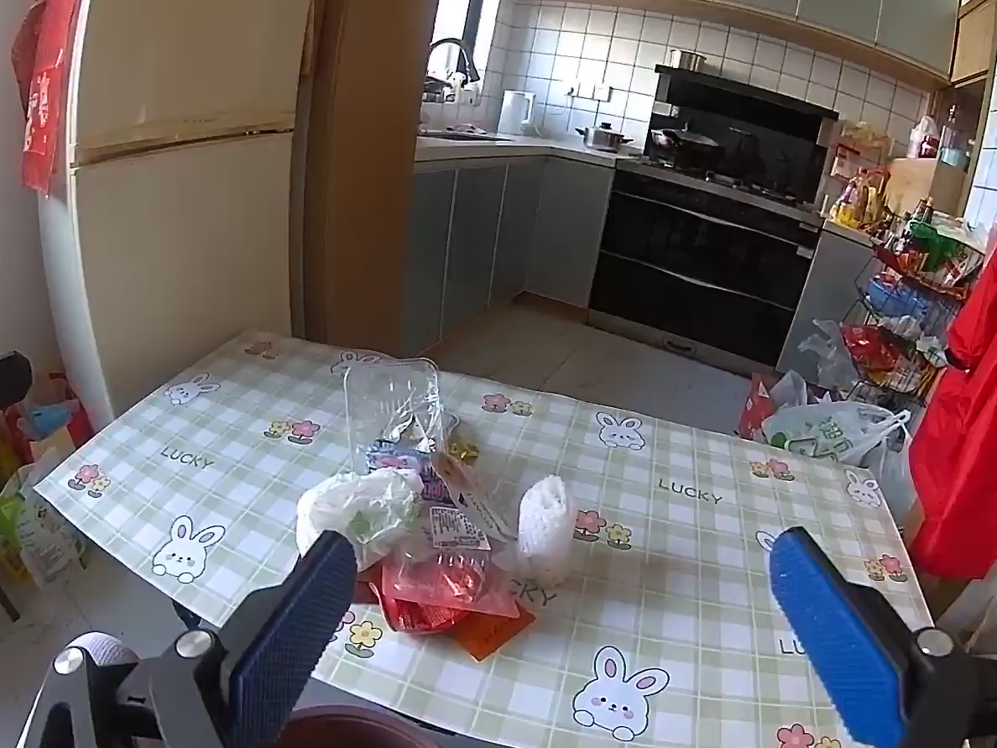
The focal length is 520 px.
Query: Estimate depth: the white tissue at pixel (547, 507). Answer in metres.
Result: ~0.459 metres
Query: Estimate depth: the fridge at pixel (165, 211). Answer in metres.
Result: ~0.626 metres
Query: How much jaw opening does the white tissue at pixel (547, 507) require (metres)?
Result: ~0.049 metres
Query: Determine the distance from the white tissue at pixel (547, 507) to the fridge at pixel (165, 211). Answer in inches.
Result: ~30.6 inches
